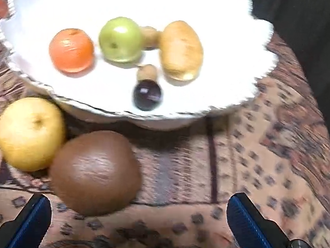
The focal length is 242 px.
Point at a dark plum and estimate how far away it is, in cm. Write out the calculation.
Pixel: (147, 94)
Endpoints: (133, 95), (162, 95)
Size in pixels = 162 - 133 = 29 px
Real size ~ 2.5 cm
Distance from the camera = focal length * real size / size in pixels = 242 * 2.5 / 29 = 20.9 cm
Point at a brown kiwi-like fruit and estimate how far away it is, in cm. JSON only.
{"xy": [96, 172], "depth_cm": 14.7}
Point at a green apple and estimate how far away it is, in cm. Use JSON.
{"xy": [120, 40], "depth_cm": 21.8}
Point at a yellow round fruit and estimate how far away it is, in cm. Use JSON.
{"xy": [29, 134], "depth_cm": 14.6}
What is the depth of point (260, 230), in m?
0.076
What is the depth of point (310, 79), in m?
0.365
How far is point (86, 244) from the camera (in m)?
0.160
